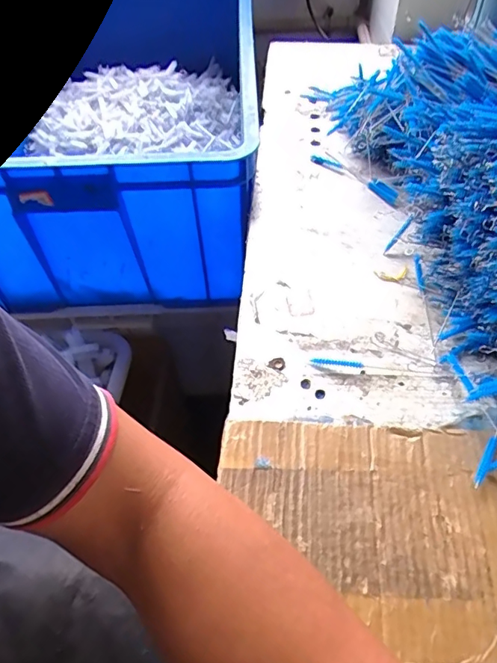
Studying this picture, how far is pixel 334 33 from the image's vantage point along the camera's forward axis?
1.01 metres

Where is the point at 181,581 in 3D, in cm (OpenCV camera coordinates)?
(-3.4, 12.9, 26.9)

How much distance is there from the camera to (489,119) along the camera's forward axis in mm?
411

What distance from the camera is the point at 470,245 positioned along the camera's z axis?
0.41 meters

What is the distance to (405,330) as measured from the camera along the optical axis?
45.3cm

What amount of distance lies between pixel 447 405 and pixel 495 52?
38.5 cm

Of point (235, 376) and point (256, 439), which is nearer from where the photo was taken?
point (256, 439)

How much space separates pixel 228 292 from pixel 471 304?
13.73 inches

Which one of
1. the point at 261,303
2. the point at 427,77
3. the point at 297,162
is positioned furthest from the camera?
the point at 297,162

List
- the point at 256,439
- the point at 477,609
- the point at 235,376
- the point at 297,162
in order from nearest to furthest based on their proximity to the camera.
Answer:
the point at 477,609
the point at 256,439
the point at 235,376
the point at 297,162

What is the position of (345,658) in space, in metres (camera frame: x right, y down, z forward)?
(0.048, 0.162, 0.255)

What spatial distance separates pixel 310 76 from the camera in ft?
2.78

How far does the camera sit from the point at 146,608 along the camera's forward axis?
0.28 m

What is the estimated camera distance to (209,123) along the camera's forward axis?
0.94m

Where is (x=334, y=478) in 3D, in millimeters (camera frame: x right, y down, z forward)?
(62, 106, 368)

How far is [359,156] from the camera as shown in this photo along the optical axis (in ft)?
1.98

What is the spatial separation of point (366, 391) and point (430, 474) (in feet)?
0.26

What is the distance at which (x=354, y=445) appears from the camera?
15.07 inches

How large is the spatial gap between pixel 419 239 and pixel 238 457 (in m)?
0.26

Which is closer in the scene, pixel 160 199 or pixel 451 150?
pixel 451 150

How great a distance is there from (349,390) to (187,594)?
207 mm

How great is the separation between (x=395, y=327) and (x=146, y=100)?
2.208 feet

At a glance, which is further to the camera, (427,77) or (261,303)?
(427,77)
